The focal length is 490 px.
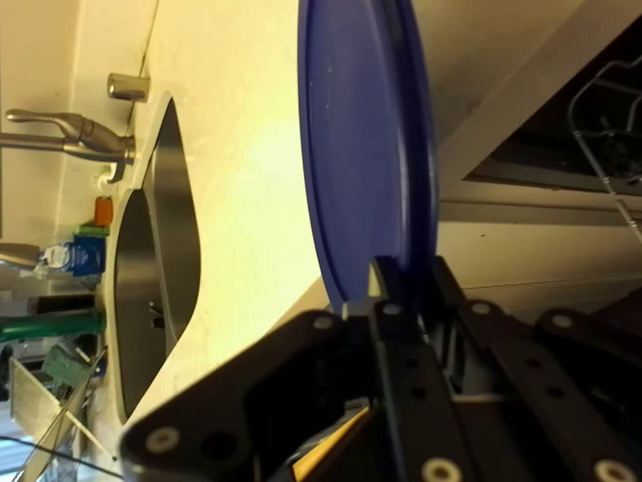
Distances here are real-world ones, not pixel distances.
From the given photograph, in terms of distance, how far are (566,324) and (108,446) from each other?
1.39 metres

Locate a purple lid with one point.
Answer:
(353, 154)

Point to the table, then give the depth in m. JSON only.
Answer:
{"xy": [245, 167], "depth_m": 0.491}

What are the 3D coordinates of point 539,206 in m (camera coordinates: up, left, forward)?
(0.034, -0.212, 0.477)

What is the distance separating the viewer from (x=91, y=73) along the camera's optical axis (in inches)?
35.85

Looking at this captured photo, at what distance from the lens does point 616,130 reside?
423 millimetres

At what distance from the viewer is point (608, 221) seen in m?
0.54

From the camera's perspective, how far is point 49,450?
1.30 meters

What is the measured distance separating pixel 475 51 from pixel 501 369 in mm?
196

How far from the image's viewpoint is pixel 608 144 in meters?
0.41

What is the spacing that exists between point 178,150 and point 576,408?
688 mm

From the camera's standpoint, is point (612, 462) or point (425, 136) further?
point (425, 136)

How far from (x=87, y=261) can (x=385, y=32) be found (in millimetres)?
1253

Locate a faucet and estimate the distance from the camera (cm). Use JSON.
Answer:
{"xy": [18, 140], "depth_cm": 88.8}

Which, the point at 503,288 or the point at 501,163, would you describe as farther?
the point at 503,288

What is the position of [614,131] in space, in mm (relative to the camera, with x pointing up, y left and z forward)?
(94, -253, 422)

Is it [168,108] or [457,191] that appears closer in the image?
[457,191]

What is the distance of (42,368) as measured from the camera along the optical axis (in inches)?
47.63

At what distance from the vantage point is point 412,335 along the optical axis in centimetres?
11.6

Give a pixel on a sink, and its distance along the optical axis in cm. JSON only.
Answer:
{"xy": [178, 221], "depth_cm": 74.6}

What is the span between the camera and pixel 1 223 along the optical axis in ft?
3.94
